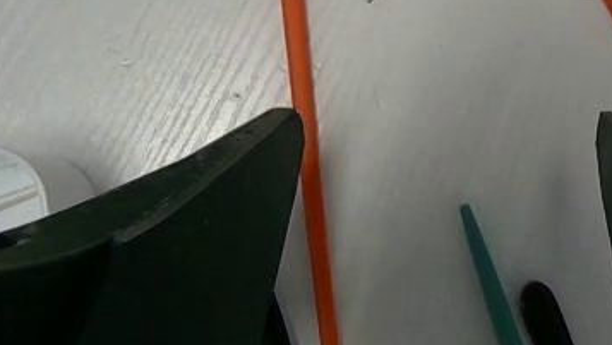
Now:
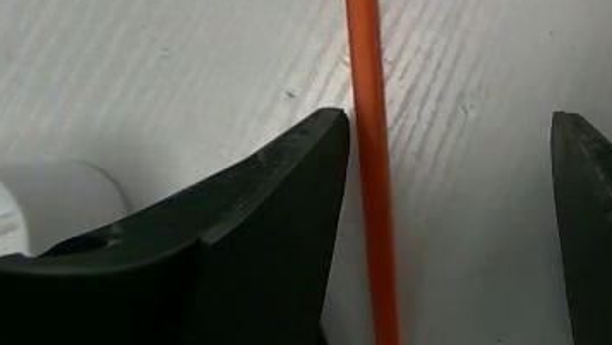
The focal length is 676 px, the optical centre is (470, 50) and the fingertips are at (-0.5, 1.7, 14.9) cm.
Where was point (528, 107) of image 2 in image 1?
[426, 103]
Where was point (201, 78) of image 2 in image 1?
[157, 83]
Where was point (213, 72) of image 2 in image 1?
[168, 79]
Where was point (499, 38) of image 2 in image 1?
[402, 50]
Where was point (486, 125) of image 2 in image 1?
[394, 117]
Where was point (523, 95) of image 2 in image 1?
[422, 94]
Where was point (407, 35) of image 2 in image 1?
[331, 47]
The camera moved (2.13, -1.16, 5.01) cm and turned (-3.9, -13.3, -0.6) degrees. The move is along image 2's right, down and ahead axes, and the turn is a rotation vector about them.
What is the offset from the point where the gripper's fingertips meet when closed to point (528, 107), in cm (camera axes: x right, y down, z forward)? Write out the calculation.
Match in image 1: (426, 103)
Lens distortion: small
Without the rotation = (426, 103) rotated by (3.9, 13.3, 0.6) degrees = (584, 57)
Disparity in x = 584 - 528 = 56 px
Pixels from centre = 584 - 470 = 114 px
Depth = (focal length × move right - pixels from centre × move ahead) / disparity = (676 × 2.13 - 114 × 5.01) / 56 = (1439.88 - 571.14) / 56 = 868.74 / 56 = 15.5 cm
Right of the camera = (x - centre x) × depth / focal length = (528 - 470) × 15.5 / 676 = 1.3 cm
Down from the camera = (y - centre y) × depth / focal length = (107 - 50) × 15.5 / 676 = 1.3 cm
From the fingertips = (right, down, depth) - fingertips = (1.3, 1.3, 15.5) - (-0.5, 1.7, 14.9) = (1.8, -0.4, 0.6) cm
Between the fingers? maybe
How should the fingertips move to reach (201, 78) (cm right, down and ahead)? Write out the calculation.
Match in image 1: (157, 83)
Lens distortion: small
Without the rotation = (157, 83) rotated by (3.9, 13.3, 0.6) degrees = (332, 34)
Disparity in x = 332 - 201 = 131 px
Pixels from centre = 332 - 470 = -138 px
Depth = (focal length × move right - pixels from centre × move ahead) / disparity = (676 × 2.13 - (-138) × 5.01) / 131 = (1439.88 - (-691.38)) / 131 = 2131.26 / 131 = 16.3 cm
Right of the camera = (x - centre x) × depth / focal length = (201 - 470) × 16.3 / 676 = -6.5 cm
Down from the camera = (y - centre y) × depth / focal length = (78 - 50) × 16.3 / 676 = 0.7 cm
From the fingertips = (right, down, depth) - fingertips = (-6.5, 0.7, 16.3) - (-0.5, 1.7, 14.9) = (-6.0, -1.0, 1.4) cm
Between the fingers? no
